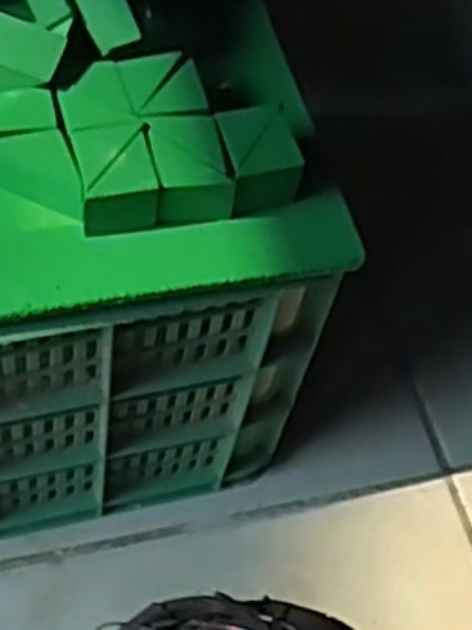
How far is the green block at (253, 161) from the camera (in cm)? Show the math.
Endpoints: (252, 106), (272, 209)
Actual size ≈ 5.8 cm
Size in pixels = √((272 − 252)² + (209 − 106)²) = 105 px
Focal length ≈ 970 px
Distance = focal length × actual size ÷ size in pixels = 970 × 5.8 ÷ 105 = 53.6 cm
